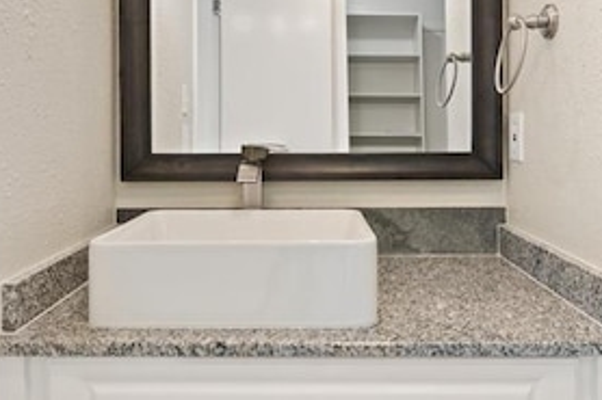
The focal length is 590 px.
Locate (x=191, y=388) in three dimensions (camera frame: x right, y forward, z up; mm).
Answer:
(-171, 973, -289)

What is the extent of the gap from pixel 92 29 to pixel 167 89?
0.25 metres

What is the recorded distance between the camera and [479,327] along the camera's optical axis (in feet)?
3.25

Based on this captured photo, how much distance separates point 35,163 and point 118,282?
265 mm

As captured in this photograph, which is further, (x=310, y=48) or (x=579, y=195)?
(x=310, y=48)

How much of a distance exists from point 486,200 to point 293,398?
766 millimetres

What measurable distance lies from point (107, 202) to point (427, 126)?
0.80 meters

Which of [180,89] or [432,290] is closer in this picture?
[432,290]

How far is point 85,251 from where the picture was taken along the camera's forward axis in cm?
125

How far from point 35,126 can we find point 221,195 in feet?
1.78

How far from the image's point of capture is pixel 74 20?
1184 mm

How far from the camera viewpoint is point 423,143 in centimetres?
147

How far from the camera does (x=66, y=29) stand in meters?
1.14

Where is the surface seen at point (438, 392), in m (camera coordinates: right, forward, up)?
(0.21, 0.96, -0.29)

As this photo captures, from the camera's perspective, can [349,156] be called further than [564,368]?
Yes

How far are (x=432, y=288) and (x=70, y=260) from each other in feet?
2.35

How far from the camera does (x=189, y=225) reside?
4.63 ft

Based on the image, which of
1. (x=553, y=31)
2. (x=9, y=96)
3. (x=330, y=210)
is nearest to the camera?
(x=9, y=96)

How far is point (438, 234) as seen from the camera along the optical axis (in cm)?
149

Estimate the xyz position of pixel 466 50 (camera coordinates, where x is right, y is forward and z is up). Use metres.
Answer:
(0.41, 1.43, 0.37)

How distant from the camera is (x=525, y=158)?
132 centimetres

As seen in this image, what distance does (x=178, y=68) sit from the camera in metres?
1.47

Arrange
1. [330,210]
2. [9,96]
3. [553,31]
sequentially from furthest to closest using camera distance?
1. [330,210]
2. [553,31]
3. [9,96]
